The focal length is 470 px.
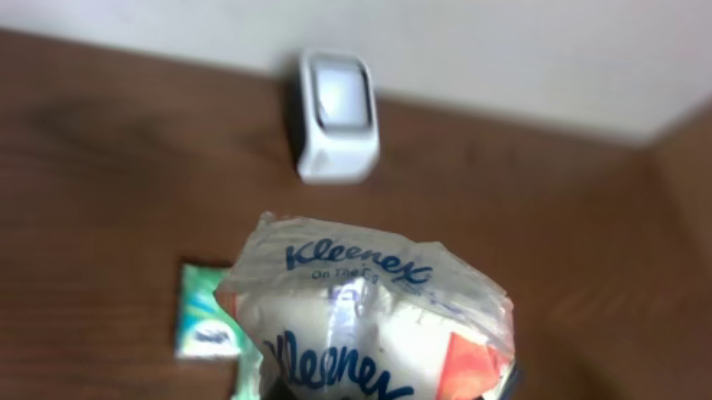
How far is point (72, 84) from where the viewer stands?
1.524 feet

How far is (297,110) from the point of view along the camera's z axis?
55.1 cm

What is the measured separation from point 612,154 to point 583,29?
1.271 ft

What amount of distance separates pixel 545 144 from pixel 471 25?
0.335m

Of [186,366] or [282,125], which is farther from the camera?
[282,125]

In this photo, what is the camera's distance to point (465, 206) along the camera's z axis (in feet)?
2.150

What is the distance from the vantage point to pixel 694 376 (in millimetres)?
729

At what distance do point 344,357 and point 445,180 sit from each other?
606 millimetres

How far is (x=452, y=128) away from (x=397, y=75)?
13.2cm

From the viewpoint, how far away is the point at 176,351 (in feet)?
1.298

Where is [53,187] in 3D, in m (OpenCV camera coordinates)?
(-0.266, -0.011, 0.411)

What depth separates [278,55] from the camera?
56.6cm

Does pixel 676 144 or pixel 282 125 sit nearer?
pixel 282 125

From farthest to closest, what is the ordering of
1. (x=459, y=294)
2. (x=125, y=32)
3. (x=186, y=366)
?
(x=125, y=32)
(x=186, y=366)
(x=459, y=294)

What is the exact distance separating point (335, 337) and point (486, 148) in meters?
0.710

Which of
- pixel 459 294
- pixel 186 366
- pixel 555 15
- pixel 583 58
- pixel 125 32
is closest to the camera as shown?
pixel 459 294

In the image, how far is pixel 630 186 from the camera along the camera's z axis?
912mm

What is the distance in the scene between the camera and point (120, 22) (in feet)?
1.568

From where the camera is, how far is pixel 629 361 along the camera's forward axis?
672 millimetres

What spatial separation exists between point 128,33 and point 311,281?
0.514 m

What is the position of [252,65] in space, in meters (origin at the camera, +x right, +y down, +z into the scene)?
(-0.125, -0.162, 0.571)

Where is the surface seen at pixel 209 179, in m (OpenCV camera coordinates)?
(-0.152, -0.021, 0.486)

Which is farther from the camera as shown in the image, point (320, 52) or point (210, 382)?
point (320, 52)
